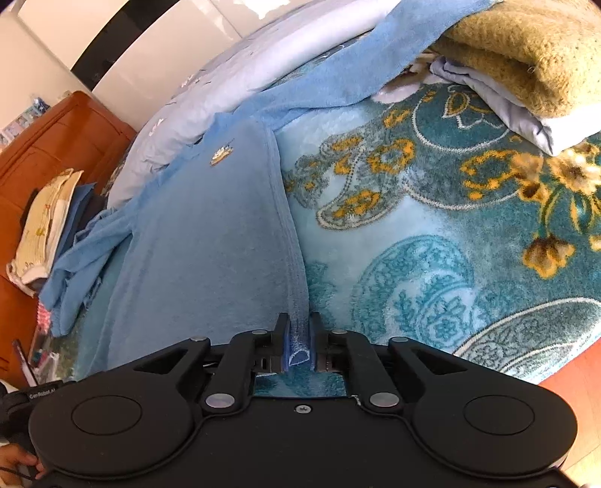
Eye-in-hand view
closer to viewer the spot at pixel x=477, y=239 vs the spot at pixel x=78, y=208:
the spot at pixel x=477, y=239
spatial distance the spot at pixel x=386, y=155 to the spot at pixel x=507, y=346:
0.154 m
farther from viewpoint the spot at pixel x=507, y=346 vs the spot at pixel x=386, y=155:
the spot at pixel x=386, y=155
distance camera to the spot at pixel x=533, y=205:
0.118 m
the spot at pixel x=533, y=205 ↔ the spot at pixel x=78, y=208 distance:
1.103 m
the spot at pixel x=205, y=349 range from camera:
0.080 m
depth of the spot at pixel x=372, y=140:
0.213 m
